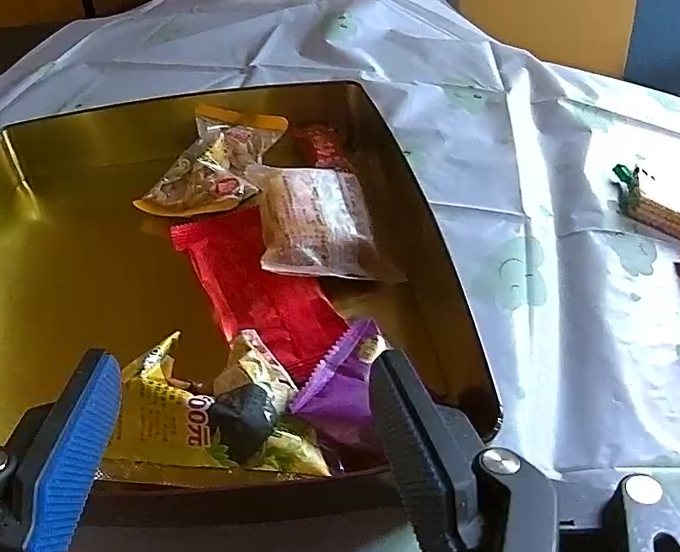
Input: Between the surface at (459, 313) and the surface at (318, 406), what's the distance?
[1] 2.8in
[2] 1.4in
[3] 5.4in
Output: 1
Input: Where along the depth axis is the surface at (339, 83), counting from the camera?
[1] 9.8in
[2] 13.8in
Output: 2
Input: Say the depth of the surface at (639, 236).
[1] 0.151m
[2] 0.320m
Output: 2
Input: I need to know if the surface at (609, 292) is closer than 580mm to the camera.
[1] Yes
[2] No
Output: 1
